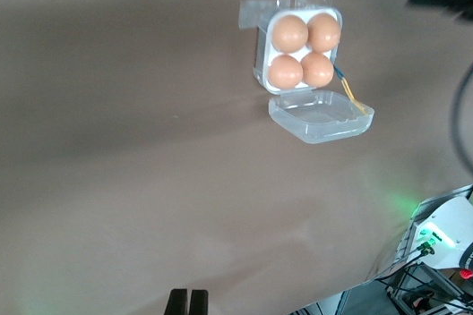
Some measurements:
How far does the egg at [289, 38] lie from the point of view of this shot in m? 0.413 m.
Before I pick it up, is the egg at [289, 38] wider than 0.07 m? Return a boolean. False
